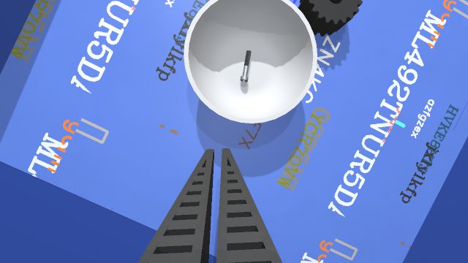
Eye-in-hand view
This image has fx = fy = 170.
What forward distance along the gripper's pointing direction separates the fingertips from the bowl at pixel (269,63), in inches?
2.7 in forward.
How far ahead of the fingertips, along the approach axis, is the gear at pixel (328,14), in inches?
Close to 3.0 in.
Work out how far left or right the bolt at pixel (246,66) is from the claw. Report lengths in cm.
2.1 cm to the right to line up with the bolt at pixel (246,66).
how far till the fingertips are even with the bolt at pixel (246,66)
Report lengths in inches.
The bolt at pixel (246,66): 2.4 in.
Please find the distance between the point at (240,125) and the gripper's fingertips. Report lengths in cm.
The gap is 4.5 cm.
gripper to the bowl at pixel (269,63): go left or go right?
Right!
